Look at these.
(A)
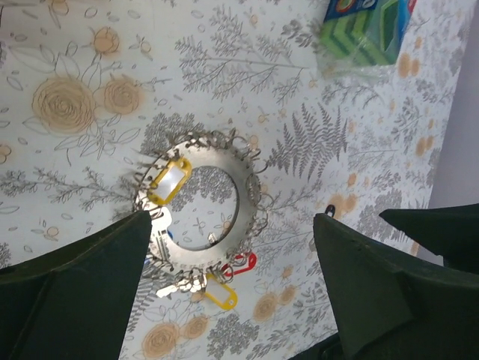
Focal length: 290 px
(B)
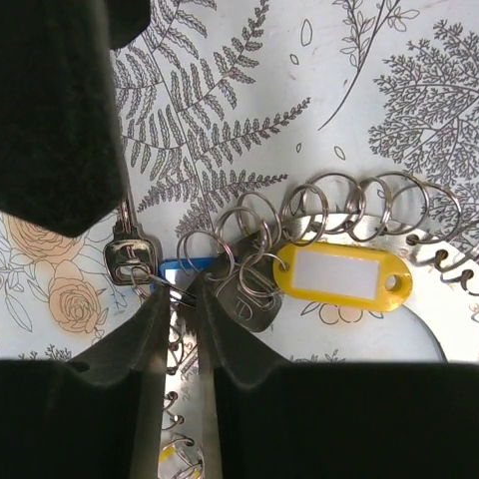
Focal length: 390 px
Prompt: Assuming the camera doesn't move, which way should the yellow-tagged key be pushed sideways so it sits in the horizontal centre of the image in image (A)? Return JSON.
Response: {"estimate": "right"}

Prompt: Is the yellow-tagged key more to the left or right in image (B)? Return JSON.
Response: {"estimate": "right"}

